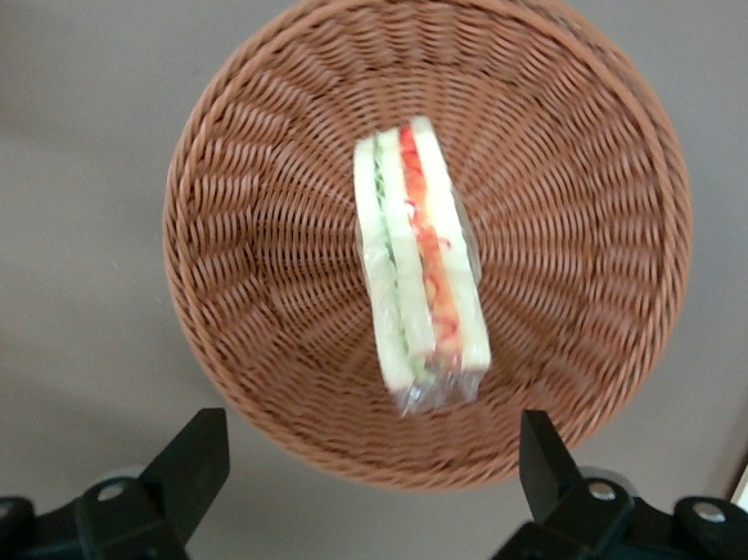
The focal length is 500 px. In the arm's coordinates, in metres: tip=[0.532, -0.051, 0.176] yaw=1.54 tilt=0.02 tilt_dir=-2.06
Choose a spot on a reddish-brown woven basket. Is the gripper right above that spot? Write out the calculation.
Reddish-brown woven basket: pixel (558, 139)
Spot straight below the gripper: (387, 365)
Error right in the image ≈ 0.099 m
Error up in the image ≈ 0.100 m
Image right, in the arm's axes = (cos(yaw), sin(yaw)) = (cos(1.54), sin(1.54)) = (0.031, 1.000)
Image up, in the arm's axes = (-sin(yaw), cos(yaw)) = (-1.000, 0.031)
Move = error right × image right + error up × image up = 0.099 × (0.031, 1.000) + 0.100 × (-1.000, 0.031) = (-0.097, 0.102) m
Target = tip + move = (0.532, -0.051) + (-0.097, 0.102) = (0.435, 0.051) m
Distance to move = √((-0.097)² + 0.102²) = 0.141 m
Lined up (within 0.02 m)? 0.141 ≥ 0.02, so no
